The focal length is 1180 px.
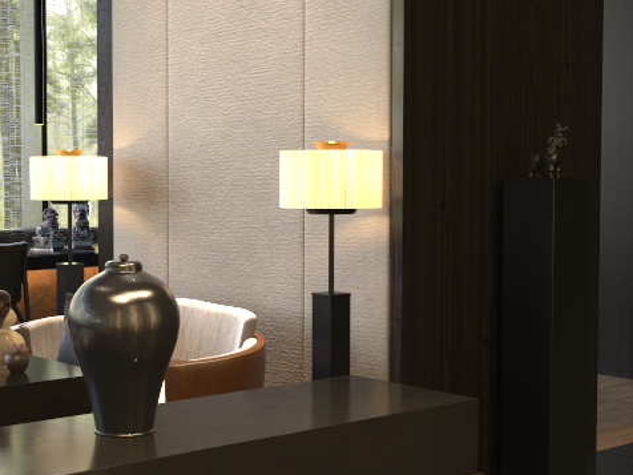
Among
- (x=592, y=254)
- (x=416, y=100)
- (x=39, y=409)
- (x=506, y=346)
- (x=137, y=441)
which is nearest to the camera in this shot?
(x=137, y=441)

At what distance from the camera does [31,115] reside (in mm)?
9412

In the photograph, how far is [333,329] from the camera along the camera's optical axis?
4311 mm

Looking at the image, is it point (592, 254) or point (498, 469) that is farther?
point (592, 254)

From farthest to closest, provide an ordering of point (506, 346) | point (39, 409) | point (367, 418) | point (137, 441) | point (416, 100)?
1. point (506, 346)
2. point (416, 100)
3. point (39, 409)
4. point (367, 418)
5. point (137, 441)

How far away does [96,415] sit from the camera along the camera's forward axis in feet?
10.5

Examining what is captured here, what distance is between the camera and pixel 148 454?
2.98m

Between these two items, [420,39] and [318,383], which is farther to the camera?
[420,39]

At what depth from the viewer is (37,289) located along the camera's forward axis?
7993mm

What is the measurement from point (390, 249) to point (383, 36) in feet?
2.65

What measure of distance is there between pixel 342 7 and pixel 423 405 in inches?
68.6

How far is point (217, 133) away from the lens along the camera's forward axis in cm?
526

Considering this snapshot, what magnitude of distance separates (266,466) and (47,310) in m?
5.15

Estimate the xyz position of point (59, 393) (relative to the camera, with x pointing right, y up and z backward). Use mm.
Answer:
(-899, -544, -4061)

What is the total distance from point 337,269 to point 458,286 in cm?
48

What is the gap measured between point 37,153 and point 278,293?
4.92 meters

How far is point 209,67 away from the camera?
5286 mm

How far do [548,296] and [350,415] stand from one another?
54.6 inches

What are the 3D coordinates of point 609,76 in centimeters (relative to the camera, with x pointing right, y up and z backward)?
(177, 97, -728)

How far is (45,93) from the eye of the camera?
9315 millimetres

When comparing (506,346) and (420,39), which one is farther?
(506,346)

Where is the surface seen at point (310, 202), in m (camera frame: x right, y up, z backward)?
(-0.02, 0.12, -4.18)

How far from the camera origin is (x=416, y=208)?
14.7 ft
